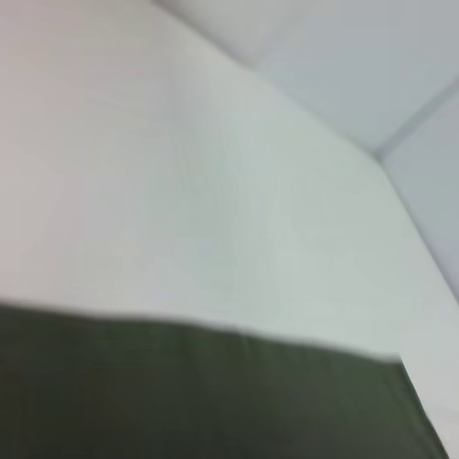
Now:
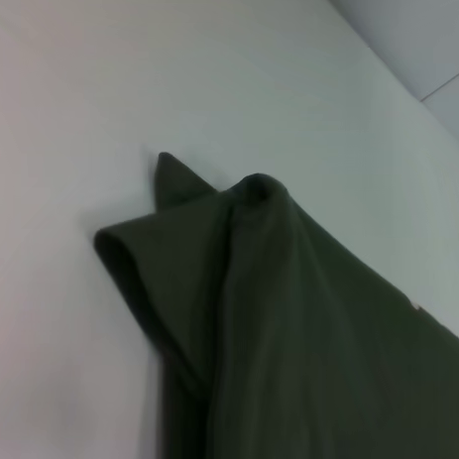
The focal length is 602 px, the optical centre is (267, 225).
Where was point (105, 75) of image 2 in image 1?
out of view
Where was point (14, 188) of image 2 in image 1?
out of view
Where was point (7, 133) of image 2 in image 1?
out of view
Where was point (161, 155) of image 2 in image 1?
out of view
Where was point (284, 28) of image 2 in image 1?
[88, 68]
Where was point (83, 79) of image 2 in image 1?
out of view
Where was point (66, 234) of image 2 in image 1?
out of view
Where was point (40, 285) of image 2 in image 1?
out of view
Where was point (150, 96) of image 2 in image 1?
out of view
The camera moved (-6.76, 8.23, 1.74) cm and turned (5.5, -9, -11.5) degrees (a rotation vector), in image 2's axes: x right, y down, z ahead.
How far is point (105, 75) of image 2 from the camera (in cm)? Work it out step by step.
Match in image 1: out of view, so can't triangulate
Depth by eye ≈ 32.8 cm
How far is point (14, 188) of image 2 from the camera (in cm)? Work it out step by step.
Match in image 1: out of view, so can't triangulate
Depth by eye ≈ 23.9 cm
